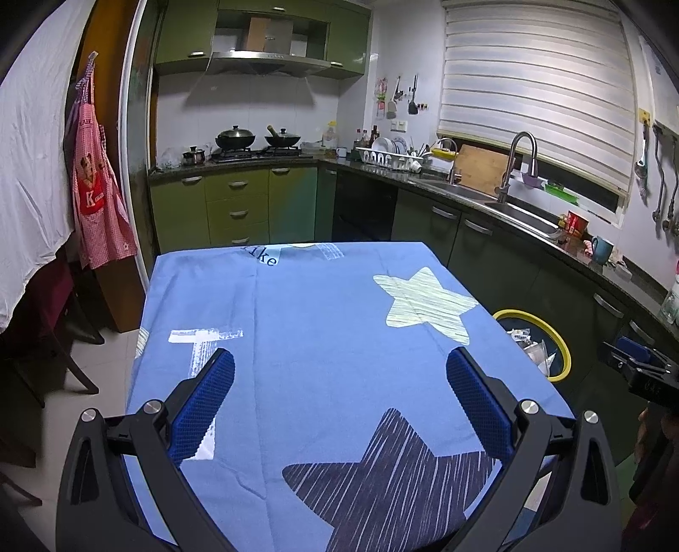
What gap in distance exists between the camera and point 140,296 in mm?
1142

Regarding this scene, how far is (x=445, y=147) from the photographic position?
158.8cm

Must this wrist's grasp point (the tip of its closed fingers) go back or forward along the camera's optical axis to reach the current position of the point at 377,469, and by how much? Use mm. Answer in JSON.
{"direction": "forward", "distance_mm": 83}

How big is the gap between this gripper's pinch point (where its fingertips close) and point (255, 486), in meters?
0.189

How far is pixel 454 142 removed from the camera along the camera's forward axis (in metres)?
1.504

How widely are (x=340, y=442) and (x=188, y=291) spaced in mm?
378

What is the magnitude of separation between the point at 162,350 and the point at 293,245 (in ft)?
1.184

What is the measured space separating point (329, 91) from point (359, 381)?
2.689m

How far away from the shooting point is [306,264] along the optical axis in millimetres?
552

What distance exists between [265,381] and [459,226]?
1023 millimetres

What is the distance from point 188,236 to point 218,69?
1.396 m

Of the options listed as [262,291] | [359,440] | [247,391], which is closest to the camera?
[359,440]

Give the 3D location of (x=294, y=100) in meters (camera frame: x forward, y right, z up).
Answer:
(1.995, -0.395, 1.674)

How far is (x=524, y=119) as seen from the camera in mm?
1031

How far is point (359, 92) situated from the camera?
6.366 feet

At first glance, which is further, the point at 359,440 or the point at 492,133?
the point at 492,133

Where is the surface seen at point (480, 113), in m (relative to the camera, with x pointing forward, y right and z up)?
(1.274, 0.949, 1.102)

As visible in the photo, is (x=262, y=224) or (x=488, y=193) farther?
(x=262, y=224)

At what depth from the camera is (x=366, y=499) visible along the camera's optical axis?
0.183 m

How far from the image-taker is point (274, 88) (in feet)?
6.025

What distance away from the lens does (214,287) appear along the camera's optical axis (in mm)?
459

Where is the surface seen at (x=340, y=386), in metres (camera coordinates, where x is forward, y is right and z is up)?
(0.306, 0.004, -0.132)

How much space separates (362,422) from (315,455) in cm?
6.7

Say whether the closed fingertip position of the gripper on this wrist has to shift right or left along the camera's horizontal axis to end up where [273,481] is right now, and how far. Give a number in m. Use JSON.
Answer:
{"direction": "left", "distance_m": 0.061}

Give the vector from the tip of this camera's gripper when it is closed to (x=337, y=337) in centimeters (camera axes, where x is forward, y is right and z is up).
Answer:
(25.3, 0.0, -5.0)

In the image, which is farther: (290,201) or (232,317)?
(290,201)

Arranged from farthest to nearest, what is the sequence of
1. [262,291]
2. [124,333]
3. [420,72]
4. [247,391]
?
[420,72] > [124,333] > [262,291] > [247,391]
